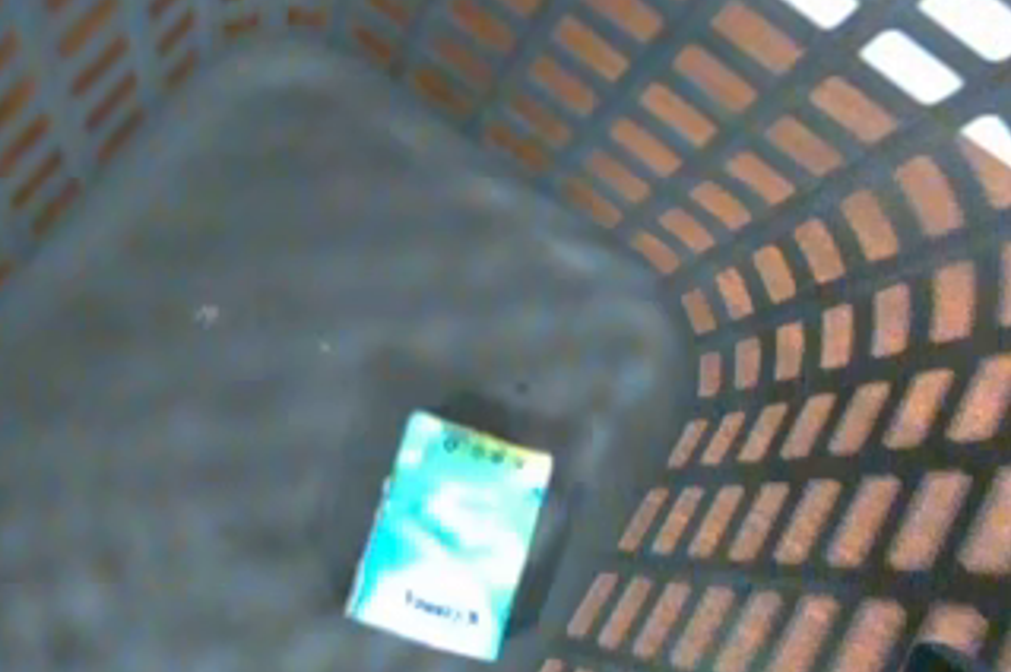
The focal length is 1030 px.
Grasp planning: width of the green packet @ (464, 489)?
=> 5.2 cm
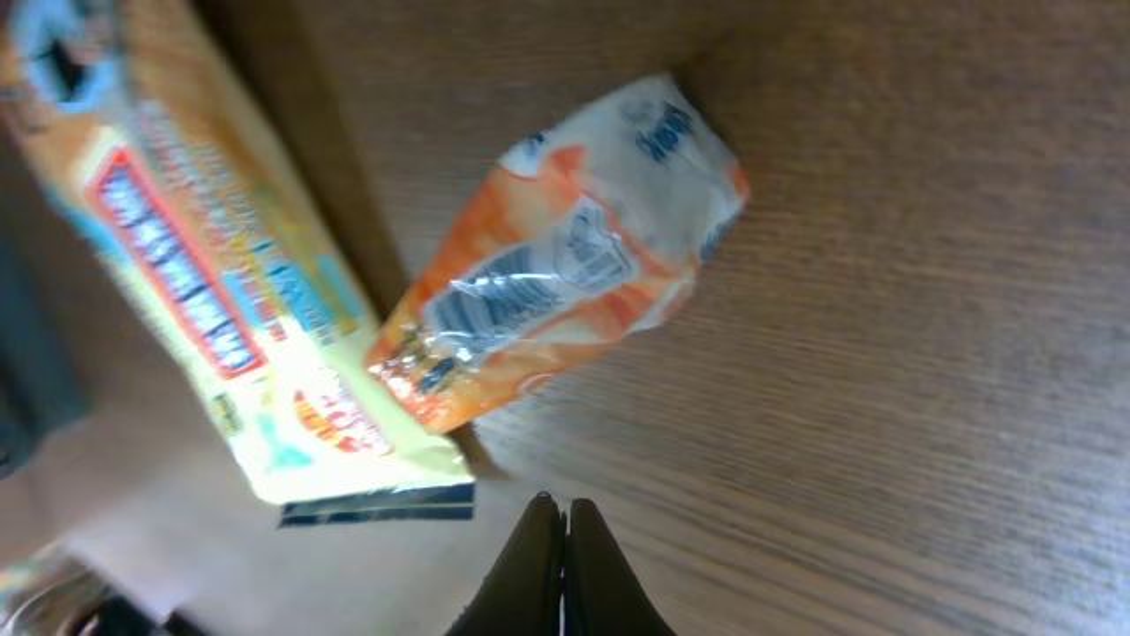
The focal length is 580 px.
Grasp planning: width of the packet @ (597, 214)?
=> 3.7 cm
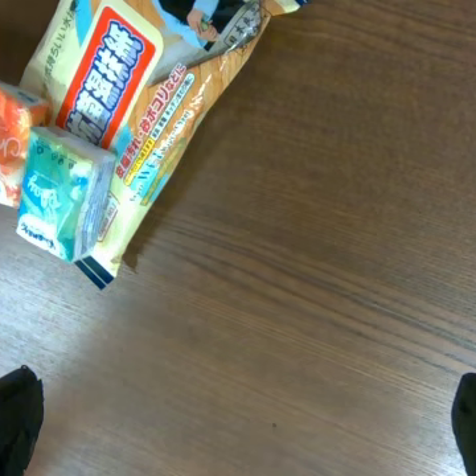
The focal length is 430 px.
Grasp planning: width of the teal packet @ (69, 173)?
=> 5.1 cm
